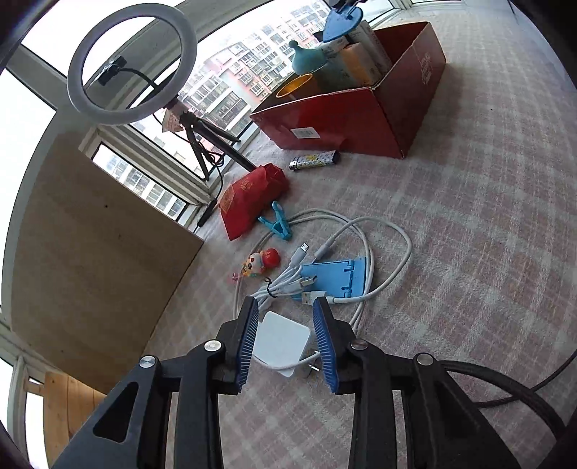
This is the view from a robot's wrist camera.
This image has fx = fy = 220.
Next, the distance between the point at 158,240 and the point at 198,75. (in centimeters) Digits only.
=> 42.2
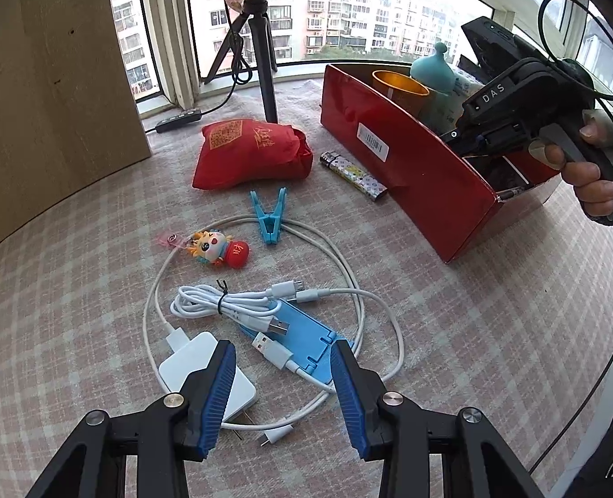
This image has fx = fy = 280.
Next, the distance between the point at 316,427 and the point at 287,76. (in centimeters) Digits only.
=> 51.9
